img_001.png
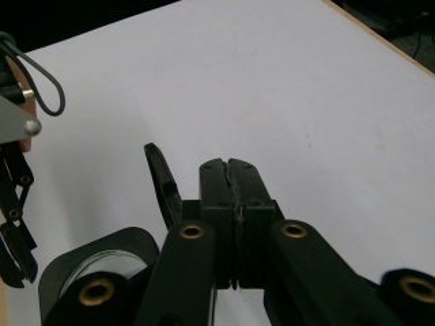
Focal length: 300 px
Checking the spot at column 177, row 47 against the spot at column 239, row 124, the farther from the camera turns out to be the spot at column 177, row 47.
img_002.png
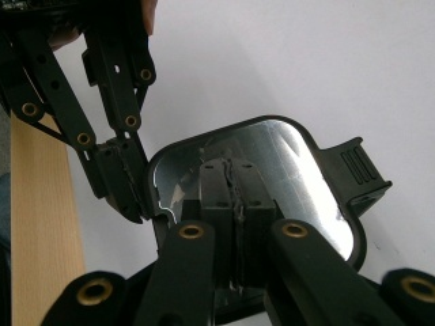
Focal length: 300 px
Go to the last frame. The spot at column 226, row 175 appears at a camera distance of 0.094 m.
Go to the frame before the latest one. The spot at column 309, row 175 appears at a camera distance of 0.298 m.
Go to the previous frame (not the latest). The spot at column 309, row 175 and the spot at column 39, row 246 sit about 0.267 m from each other.
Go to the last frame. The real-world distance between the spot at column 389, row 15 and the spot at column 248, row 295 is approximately 0.303 m.
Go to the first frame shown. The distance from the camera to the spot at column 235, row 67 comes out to 0.384 m.
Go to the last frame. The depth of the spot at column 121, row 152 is 0.131 m.
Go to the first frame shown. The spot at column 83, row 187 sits 0.296 m from the camera.
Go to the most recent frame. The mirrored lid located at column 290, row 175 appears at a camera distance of 0.100 m.
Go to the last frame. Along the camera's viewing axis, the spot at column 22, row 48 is 0.103 m out.
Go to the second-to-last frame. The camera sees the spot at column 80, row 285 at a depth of 0.056 m.
